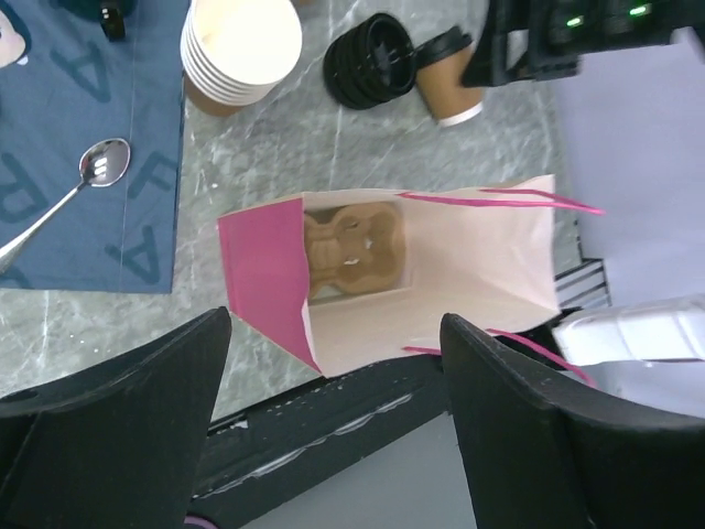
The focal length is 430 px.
Direction to move the gripper sideways, toward the pink-lined paper bag @ (463, 276): right.
Which way the cardboard cup carrier @ (347, 248) moves to reach the pink-lined paper bag @ (463, 276), left or right in the image: right.
